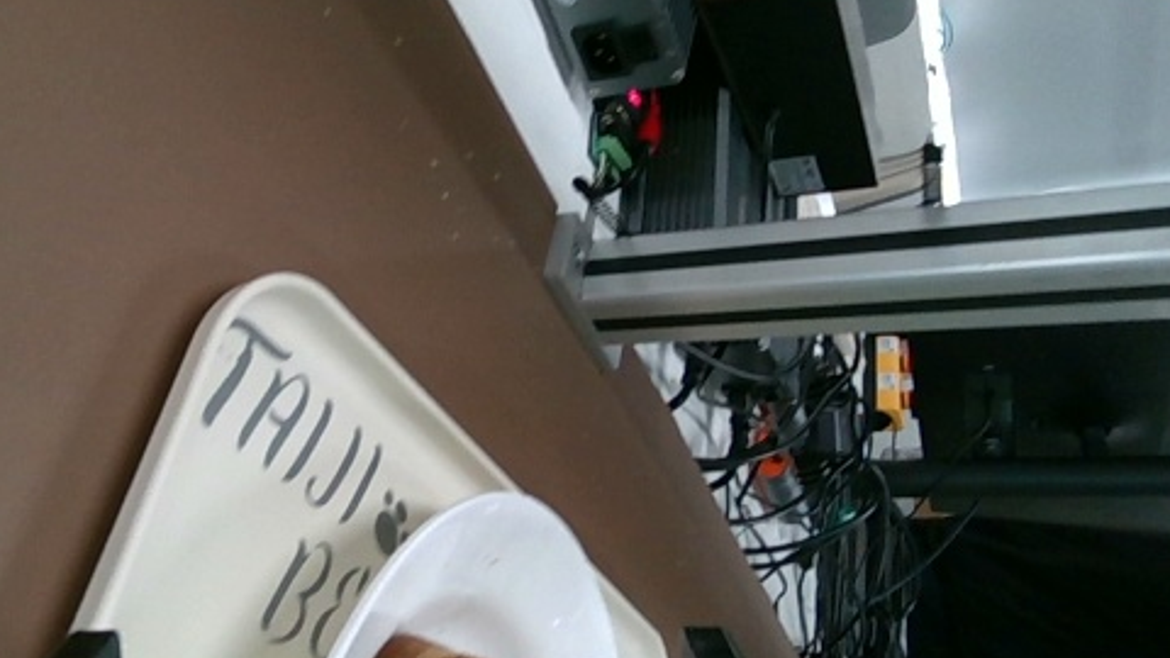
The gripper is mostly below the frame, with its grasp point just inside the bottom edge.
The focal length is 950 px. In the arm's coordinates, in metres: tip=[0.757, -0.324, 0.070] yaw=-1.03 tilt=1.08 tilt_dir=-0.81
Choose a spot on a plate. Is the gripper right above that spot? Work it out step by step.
Plate: pixel (491, 583)
Where the gripper would land: (126, 609)
Error right in the picture ≈ 0.146 m
Error up in the picture ≈ -0.020 m, ignoring height (the point only appears above the landing spot because of the viewpoint)
Picture right, in the arm's axes = (cos(yaw), sin(yaw)) = (cos(-1.03), sin(-1.03)) = (0.515, -0.857)
Picture up, in the arm's axes = (-sin(yaw), cos(yaw)) = (0.857, 0.515)
Move = error right · picture right + error up · picture up = 0.146 · (0.515, -0.857) + (-0.020) · (0.857, 0.515) = (0.058, -0.135) m
New position = tip + move = (0.757, -0.324) + (0.058, -0.135) = (0.815, -0.459) m
Length of the move = √(0.058² + (-0.135)²) = 0.147 m
Lined up (within 0.02 m)? 0.147 ≥ 0.02, so no
